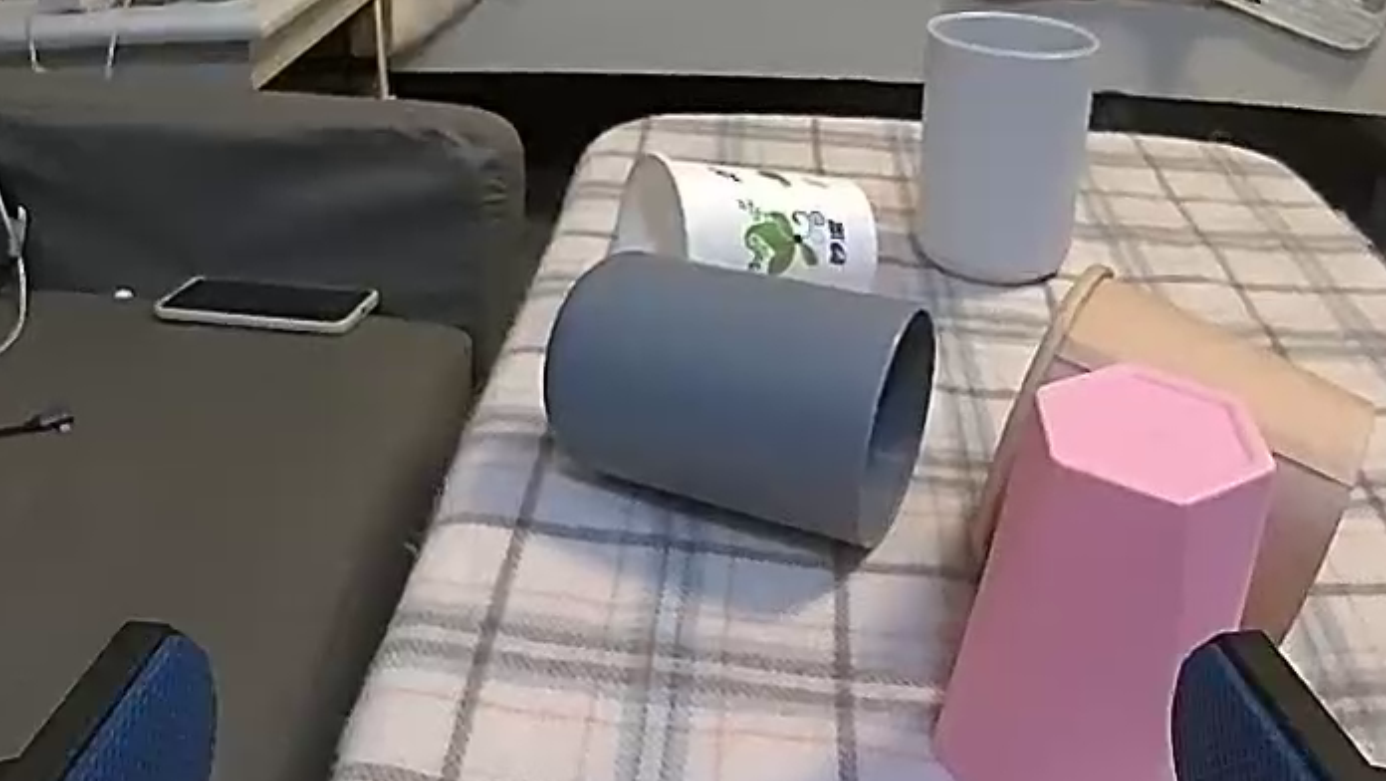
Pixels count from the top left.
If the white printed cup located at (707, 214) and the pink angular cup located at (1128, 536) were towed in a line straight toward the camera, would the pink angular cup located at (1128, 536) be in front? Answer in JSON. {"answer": "yes"}
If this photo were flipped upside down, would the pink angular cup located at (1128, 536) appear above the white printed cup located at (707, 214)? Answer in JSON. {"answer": "yes"}
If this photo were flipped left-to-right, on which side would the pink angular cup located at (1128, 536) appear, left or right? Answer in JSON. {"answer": "left"}
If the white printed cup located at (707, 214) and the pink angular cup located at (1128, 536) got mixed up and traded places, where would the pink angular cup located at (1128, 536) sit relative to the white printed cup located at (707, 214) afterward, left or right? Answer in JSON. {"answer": "left"}
